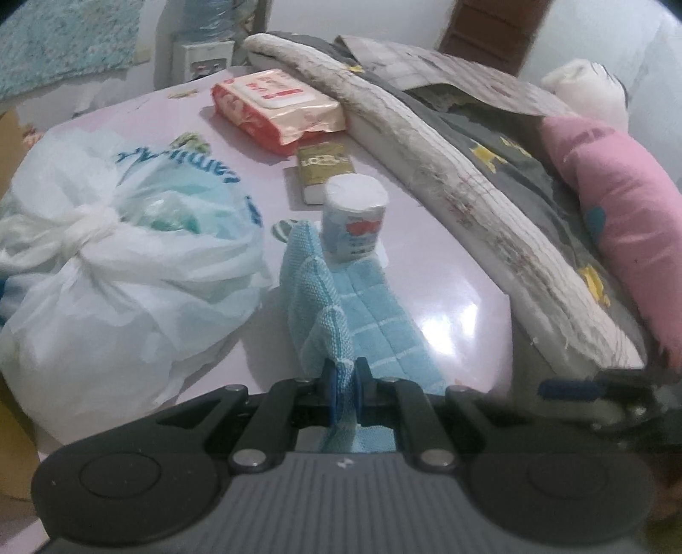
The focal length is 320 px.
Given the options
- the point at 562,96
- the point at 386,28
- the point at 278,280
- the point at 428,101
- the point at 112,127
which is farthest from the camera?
the point at 386,28

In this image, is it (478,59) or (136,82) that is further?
(478,59)

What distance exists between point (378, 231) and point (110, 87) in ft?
5.904

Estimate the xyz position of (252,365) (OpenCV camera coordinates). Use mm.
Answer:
(-61, 47, 198)

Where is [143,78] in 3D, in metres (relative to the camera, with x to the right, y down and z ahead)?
(-1.083, -1.145, 1.145)

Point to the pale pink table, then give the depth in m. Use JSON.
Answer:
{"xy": [452, 273], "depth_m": 0.279}

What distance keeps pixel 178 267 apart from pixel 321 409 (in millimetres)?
103

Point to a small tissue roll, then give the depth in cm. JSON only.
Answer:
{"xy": [356, 215], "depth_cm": 21.6}

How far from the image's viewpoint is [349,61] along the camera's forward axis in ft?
1.380

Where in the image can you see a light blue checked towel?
(367,315)

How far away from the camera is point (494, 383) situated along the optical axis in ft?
0.746

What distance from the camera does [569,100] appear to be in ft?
3.081

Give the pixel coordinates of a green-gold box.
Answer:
(326,171)

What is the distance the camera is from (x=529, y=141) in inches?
20.64

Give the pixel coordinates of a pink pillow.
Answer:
[618,213]

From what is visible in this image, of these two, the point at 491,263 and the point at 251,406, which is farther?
the point at 491,263

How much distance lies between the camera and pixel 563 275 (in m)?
0.266

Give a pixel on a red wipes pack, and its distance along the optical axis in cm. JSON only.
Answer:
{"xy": [277, 107], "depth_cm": 32.0}

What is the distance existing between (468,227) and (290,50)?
1.308 ft

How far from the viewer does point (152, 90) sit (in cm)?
124.1

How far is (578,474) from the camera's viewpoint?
44 mm

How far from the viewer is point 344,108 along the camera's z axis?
1.174ft

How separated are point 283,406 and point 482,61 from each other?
115.90 inches
